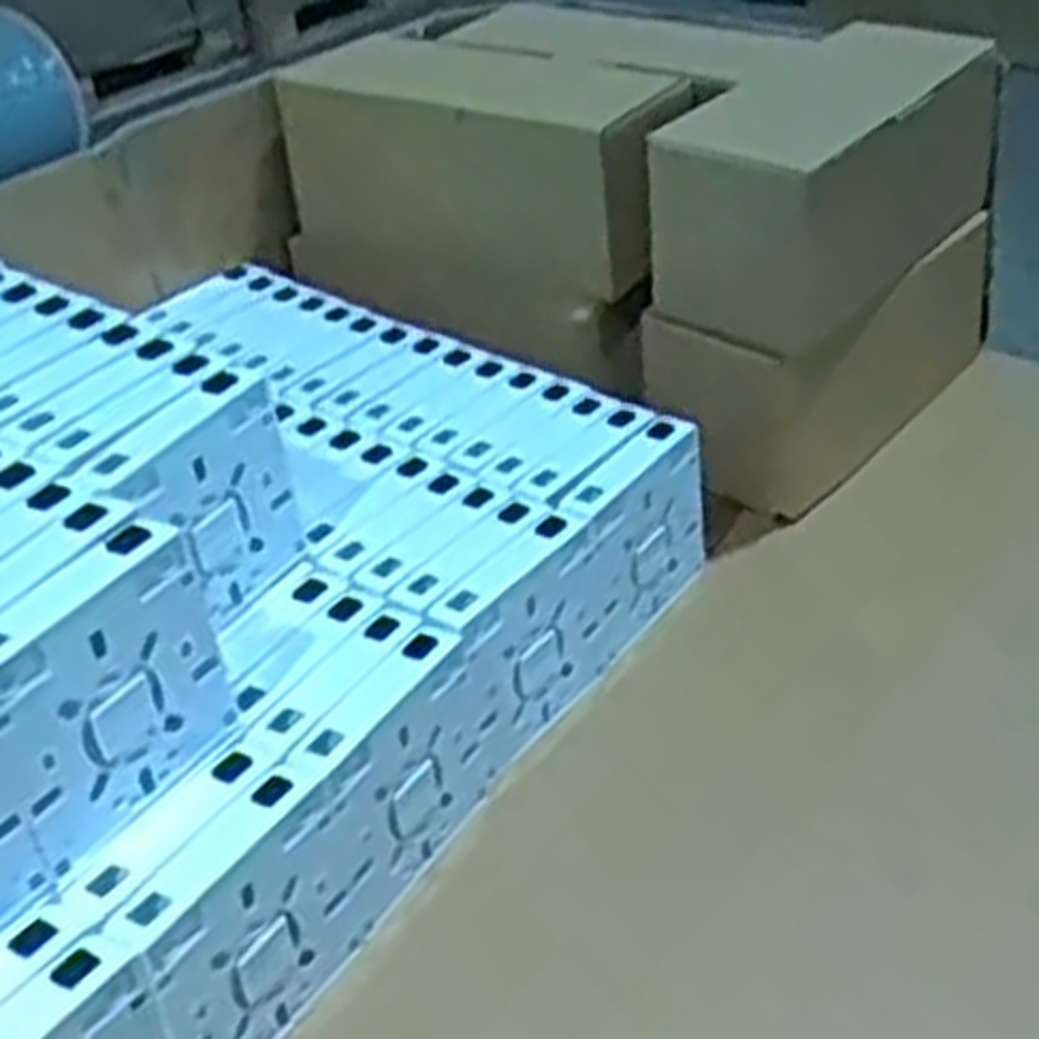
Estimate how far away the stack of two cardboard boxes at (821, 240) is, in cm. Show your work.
Opposite edges: (821, 38), (821, 500)
Physical span ~ 24.4 cm
Apparent span = 500 - 38 = 462 px
Focal length ~ 1560 px
Depth = focal length * physical span / apparent span = 1560 * 24.4 / 462 = 82.4 cm
